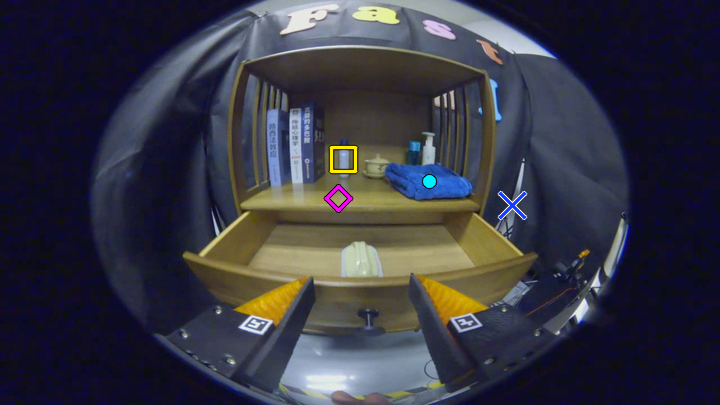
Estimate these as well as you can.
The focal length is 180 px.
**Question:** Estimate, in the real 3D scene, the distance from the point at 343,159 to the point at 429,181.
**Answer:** Approximately 0.302 meters.

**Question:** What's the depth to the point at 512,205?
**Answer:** Approximately 0.966 meters.

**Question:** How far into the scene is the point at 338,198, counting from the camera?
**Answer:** Approximately 0.389 meters.

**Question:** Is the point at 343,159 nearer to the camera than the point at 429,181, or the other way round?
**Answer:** The point at 429,181.

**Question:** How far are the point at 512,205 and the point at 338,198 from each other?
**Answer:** Approximately 1.231 meters.

